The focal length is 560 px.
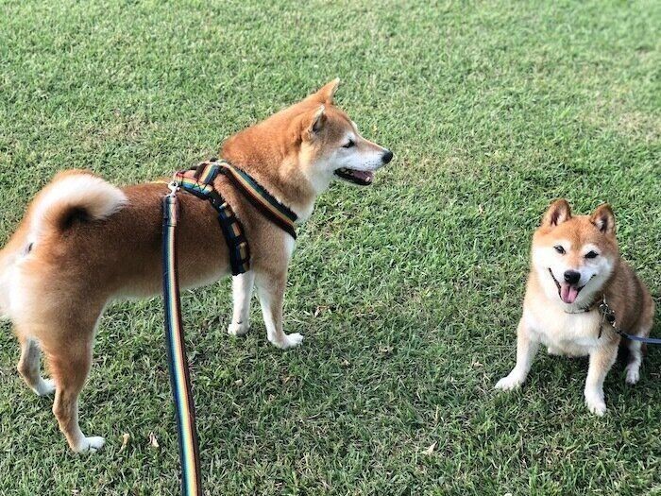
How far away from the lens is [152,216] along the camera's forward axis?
2482mm

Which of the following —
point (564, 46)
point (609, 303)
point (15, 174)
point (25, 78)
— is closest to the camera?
point (609, 303)

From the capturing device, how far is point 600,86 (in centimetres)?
566

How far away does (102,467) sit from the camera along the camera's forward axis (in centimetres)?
267

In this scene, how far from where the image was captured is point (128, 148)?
4480 millimetres

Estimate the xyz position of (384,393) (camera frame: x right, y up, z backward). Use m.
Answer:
(0.30, -0.80, -3.09)

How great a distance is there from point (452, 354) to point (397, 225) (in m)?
1.14

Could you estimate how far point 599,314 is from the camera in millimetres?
2770

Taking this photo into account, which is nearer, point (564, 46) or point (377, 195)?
point (377, 195)

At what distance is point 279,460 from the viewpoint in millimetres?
2762

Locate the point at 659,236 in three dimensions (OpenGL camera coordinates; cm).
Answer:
(238, 8, -403)

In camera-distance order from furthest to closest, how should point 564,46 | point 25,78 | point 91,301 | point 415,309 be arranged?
point 564,46
point 25,78
point 415,309
point 91,301

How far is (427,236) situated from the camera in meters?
3.99

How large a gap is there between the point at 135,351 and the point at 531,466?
2.20 metres

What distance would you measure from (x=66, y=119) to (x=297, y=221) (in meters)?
2.81

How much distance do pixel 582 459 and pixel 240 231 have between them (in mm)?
2051

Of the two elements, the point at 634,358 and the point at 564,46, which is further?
the point at 564,46

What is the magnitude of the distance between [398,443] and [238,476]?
82 cm

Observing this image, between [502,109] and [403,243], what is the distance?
2133 mm

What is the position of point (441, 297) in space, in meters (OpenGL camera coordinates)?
(0.72, -0.32, -3.61)

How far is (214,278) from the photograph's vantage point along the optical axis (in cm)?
284

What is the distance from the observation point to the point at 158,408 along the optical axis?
2934 mm

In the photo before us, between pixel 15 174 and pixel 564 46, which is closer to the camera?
pixel 15 174
